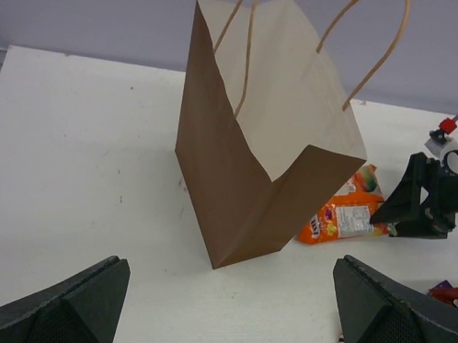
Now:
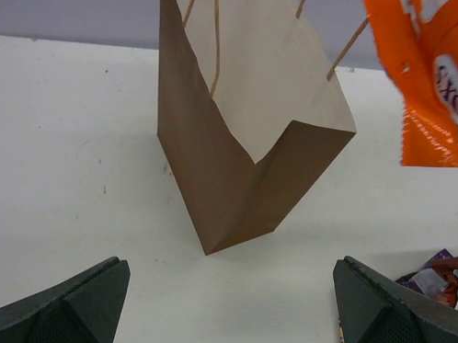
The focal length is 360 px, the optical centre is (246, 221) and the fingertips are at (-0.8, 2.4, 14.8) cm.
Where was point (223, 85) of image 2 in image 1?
[245, 109]
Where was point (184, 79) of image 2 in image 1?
[209, 101]
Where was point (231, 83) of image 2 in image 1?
[252, 107]
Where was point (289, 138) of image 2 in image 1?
[304, 161]
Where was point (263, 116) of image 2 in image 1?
[281, 139]
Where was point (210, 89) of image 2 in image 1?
[234, 111]
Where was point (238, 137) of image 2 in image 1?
[258, 156]
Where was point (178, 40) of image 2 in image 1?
[207, 64]
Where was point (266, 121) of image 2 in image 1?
[284, 144]
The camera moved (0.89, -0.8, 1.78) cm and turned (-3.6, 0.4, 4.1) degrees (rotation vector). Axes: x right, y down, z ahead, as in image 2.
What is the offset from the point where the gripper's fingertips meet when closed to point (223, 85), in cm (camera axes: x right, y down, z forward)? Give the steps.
Match in image 1: (245, 109)
Lens distortion: small, but the shift is too small to rely on once the turn is undone
Estimated depth ≈ 28.4 cm
Right of the camera = (x - centre x) * depth / focal length = (223 - 246) * 28.4 / 360 = -1.8 cm
Down from the camera = (y - centre y) * depth / focal length = (85 - 221) * 28.4 / 360 = -10.7 cm
Offset = (right, down, depth) - fingertips = (-1.8, -10.7, 28.4) - (-0.8, 2.4, 14.8) = (-1.0, -13.1, 13.6) cm
Would closing now pinch that exact spot? no
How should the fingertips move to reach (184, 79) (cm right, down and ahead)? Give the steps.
Match in image 1: (209, 101)
Lens distortion: small
Without the rotation = (209, 101) rotated by (3.6, -0.4, -4.1) degrees = (196, 78)
Shift in x = 196 - 184 = 12 px
Pixels from centre = 196 - 246 = -50 px
Depth = (focal length * move right - pixels from centre * move ahead) / shift = (360 * 0.89 - (-50) * 1.78) / 12 = (320.4 - (-89)) / 12 = 409.4 / 12 = 34.1 cm
Right of the camera ≈ -6.0 cm
Down from the camera ≈ -13.6 cm
Offset = (right, down, depth) - fingertips = (-6.0, -13.6, 34.1) - (-0.8, 2.4, 14.8) = (-5.2, -16.0, 19.3) cm
Would closing now pinch that exact spot? no
